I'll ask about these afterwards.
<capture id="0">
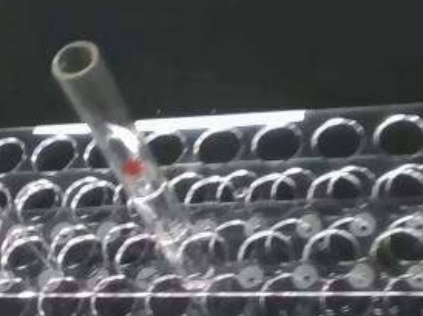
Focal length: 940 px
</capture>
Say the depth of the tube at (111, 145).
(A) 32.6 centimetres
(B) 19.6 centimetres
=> (A)
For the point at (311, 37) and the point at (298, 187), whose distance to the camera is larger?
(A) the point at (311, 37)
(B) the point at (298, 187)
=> (A)
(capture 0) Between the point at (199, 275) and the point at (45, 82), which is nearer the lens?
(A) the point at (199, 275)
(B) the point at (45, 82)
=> (A)
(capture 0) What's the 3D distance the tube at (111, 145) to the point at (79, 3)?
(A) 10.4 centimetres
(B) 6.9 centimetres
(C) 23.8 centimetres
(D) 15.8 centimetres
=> (C)
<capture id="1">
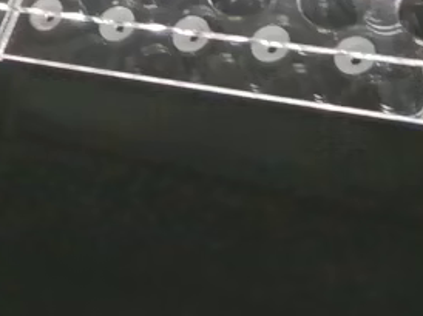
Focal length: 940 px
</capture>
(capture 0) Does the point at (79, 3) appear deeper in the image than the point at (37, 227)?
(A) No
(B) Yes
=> (B)
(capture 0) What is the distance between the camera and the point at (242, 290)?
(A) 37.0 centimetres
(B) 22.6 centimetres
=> (A)
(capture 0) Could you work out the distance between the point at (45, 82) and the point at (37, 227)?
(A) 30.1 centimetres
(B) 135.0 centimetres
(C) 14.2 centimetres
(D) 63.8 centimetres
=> (C)
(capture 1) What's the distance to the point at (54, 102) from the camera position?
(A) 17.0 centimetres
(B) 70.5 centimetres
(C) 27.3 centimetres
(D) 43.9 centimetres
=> (C)
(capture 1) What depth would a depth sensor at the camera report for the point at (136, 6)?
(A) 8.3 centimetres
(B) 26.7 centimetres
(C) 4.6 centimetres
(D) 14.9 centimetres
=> (B)
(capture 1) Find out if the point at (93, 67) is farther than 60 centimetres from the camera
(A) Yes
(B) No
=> (B)
